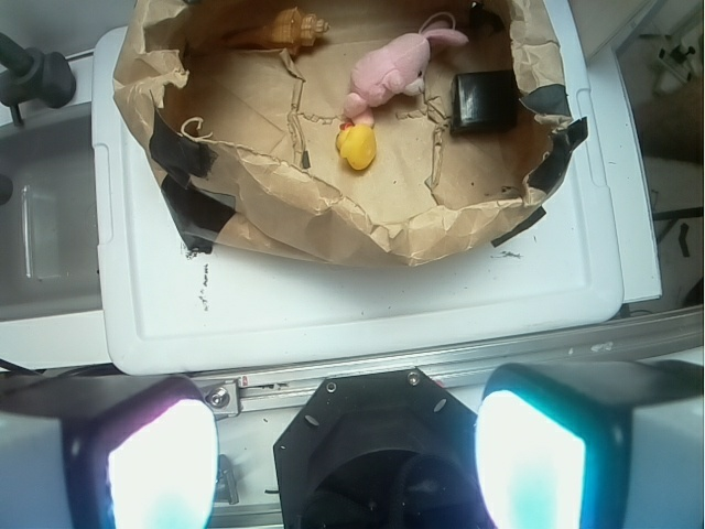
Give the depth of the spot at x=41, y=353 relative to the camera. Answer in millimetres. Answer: I'd say 293 mm.
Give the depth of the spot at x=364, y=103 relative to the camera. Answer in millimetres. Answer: I'd say 268 mm.
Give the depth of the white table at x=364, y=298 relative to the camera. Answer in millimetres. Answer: I'd say 282 mm.
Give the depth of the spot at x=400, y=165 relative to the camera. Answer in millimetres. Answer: I'd say 288 mm.
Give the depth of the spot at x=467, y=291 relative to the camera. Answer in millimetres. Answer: I'd say 280 mm.
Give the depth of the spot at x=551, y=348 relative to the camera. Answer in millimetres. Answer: I'd say 276 mm.
